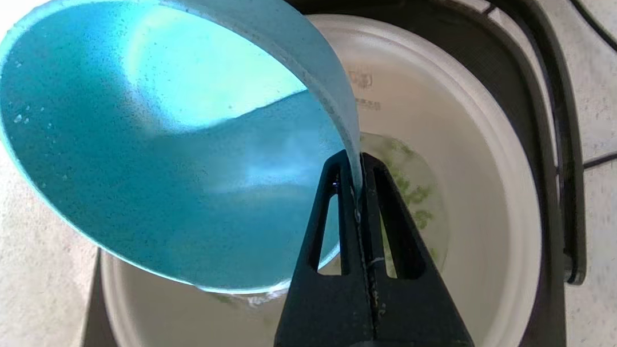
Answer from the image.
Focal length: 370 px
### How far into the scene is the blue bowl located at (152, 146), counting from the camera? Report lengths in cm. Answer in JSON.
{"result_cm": 15.0}

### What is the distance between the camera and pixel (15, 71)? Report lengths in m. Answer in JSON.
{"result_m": 0.103}

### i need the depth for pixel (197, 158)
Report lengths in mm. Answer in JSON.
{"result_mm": 156}

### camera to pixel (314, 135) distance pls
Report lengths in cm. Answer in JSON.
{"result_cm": 15.1}

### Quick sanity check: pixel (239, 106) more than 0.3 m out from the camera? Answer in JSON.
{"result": false}

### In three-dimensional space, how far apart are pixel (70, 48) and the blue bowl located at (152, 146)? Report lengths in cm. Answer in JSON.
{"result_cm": 4.6}

